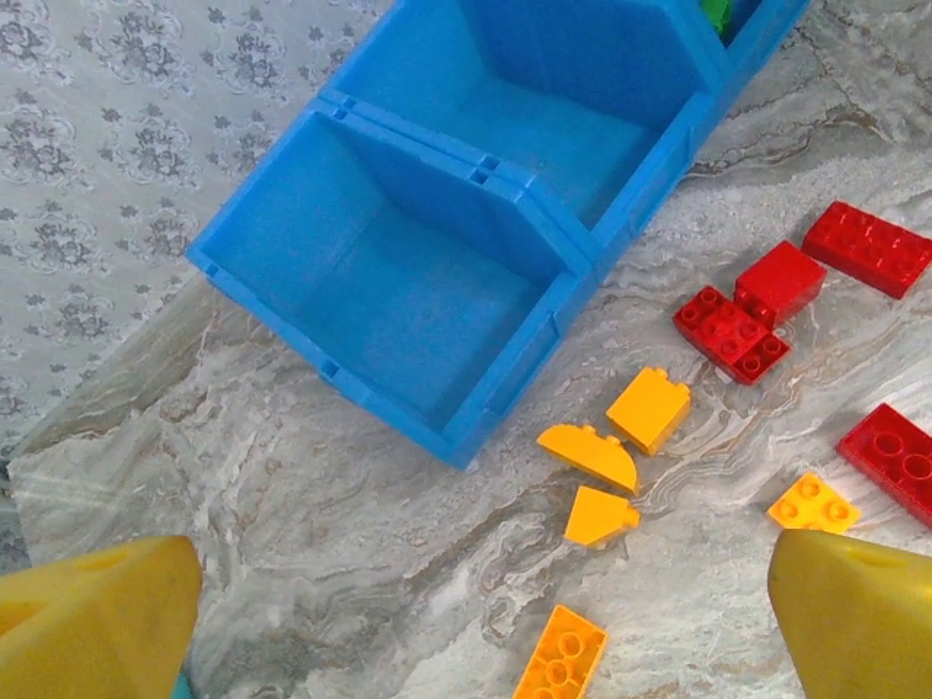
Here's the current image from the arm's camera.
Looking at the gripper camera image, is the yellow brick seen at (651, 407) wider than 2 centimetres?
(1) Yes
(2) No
1
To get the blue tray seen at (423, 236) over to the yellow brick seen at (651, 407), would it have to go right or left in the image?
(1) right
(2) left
1
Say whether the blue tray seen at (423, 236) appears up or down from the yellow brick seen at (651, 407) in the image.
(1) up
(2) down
1
